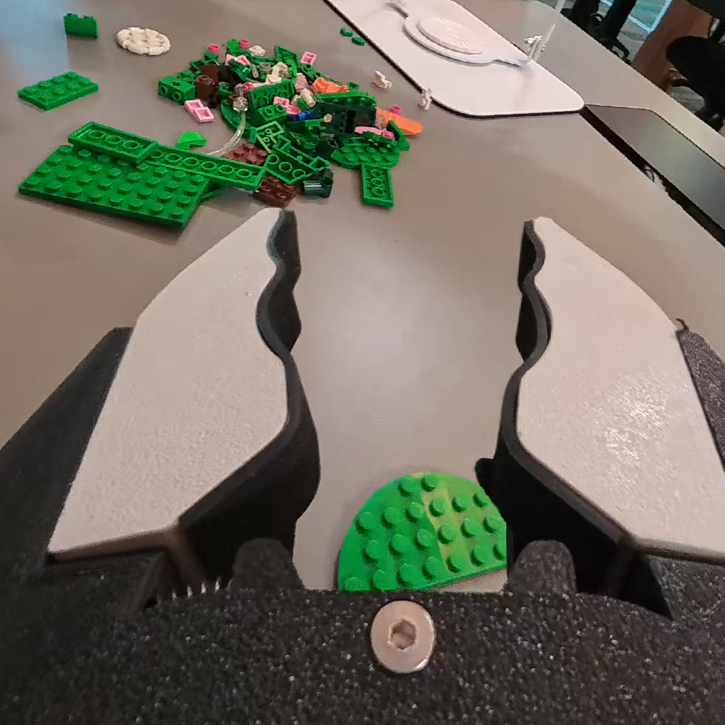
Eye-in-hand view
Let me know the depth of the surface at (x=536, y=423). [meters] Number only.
0.075

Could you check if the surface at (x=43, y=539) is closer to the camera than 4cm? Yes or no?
no

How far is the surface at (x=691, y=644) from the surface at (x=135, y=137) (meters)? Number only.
0.261

